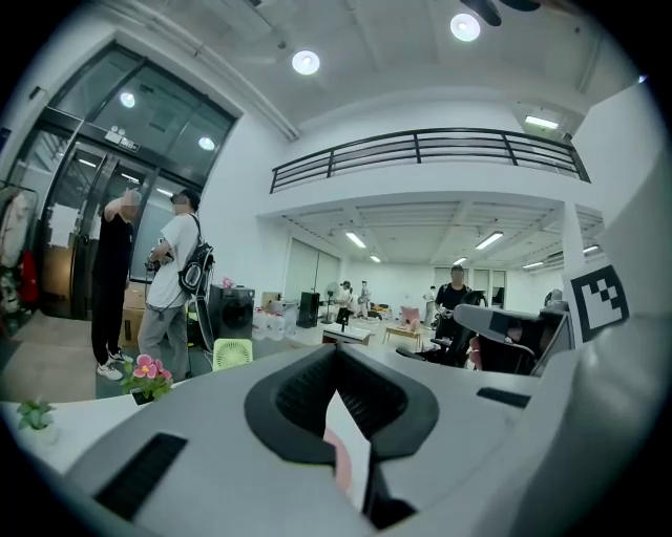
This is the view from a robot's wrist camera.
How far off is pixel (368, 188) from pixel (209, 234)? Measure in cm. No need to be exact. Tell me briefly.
About 299 cm.
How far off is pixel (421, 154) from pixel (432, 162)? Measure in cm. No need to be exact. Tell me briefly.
About 22 cm.
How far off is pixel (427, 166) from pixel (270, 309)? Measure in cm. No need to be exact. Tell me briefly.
About 440 cm.
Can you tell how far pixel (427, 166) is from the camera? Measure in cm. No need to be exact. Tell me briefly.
191 cm, roughly.
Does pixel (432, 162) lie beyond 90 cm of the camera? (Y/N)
Y
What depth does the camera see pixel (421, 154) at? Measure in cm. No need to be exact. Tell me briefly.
Estimated at 215 cm.
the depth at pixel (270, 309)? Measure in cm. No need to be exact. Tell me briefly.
Roughly 383 cm.
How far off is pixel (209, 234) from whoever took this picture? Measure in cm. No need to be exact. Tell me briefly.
258 cm or so.
